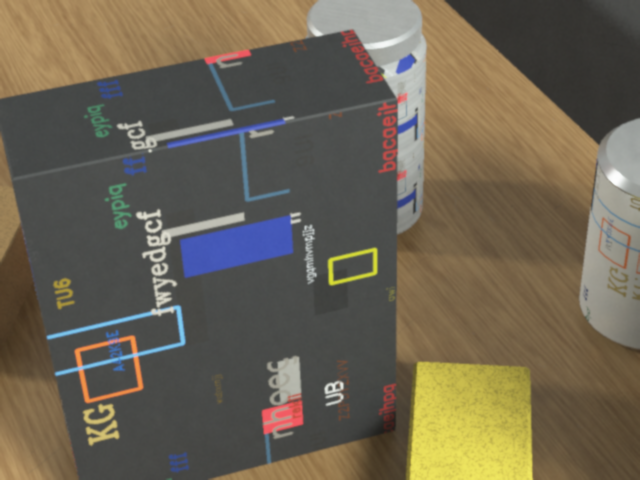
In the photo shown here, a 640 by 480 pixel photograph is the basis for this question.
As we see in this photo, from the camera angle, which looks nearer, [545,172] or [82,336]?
[82,336]

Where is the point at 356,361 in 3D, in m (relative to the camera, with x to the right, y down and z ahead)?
(0.018, 0.059, 0.675)

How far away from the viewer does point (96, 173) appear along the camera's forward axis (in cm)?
55.8

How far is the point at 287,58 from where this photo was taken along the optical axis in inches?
23.89

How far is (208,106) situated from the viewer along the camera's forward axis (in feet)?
1.906

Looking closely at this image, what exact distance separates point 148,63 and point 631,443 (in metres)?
0.458

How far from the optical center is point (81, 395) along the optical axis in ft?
2.075

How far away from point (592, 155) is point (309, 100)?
1.168ft

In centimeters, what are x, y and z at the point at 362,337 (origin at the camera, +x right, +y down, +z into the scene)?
(2.0, 4.7, 66.6)

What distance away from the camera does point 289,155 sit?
583mm

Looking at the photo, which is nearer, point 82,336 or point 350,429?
point 82,336

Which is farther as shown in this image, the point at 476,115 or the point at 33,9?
the point at 33,9

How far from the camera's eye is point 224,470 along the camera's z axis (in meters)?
0.695

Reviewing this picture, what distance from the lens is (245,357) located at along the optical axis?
65.0 cm

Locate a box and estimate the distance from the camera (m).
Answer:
(215, 256), 0.605 m

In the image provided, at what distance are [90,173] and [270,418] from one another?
182 mm

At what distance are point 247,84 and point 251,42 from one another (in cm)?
41.8

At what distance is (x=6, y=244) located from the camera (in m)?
0.772
